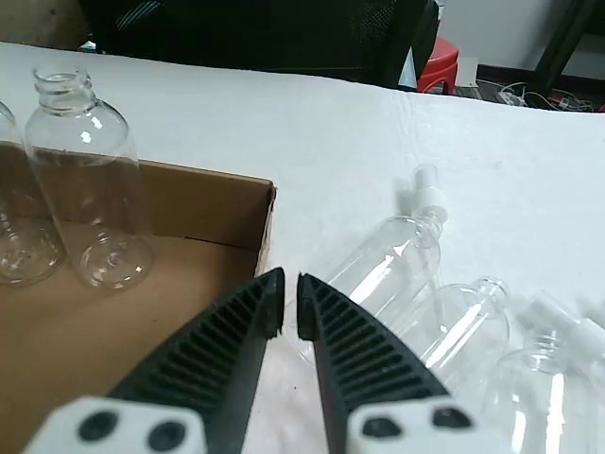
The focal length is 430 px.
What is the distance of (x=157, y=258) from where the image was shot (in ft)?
0.843

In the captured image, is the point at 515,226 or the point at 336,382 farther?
the point at 515,226

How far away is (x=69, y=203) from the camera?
0.656 feet

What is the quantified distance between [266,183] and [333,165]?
0.421 ft

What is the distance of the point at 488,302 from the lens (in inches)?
10.27

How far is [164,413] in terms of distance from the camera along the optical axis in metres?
0.069

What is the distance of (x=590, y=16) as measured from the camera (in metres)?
1.534

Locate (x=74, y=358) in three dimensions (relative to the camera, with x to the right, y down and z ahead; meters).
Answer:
(-0.115, 0.065, 0.210)

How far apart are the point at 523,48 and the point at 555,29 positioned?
129 mm

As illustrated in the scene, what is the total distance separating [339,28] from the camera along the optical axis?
0.557 metres

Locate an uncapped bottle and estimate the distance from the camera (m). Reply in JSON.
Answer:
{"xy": [468, 327], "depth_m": 0.246}

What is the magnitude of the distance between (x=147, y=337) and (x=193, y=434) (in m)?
0.172

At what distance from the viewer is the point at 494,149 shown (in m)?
0.387

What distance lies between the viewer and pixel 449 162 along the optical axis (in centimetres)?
36.5

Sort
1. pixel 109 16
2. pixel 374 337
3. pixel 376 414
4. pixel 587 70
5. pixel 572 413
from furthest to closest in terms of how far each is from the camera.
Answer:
pixel 587 70 > pixel 109 16 > pixel 572 413 > pixel 374 337 > pixel 376 414

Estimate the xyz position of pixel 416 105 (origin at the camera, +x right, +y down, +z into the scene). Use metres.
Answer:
(0.108, -0.123, 0.429)

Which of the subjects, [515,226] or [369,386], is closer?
[369,386]

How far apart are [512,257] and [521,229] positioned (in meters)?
0.034
